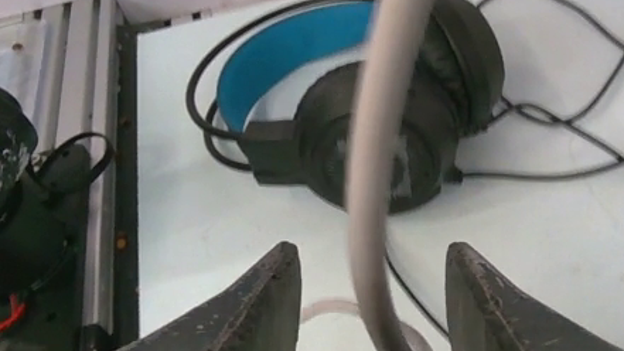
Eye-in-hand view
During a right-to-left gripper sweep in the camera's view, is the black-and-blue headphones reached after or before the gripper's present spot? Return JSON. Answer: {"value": "after"}
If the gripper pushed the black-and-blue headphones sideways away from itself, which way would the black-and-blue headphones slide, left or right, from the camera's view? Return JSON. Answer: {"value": "left"}
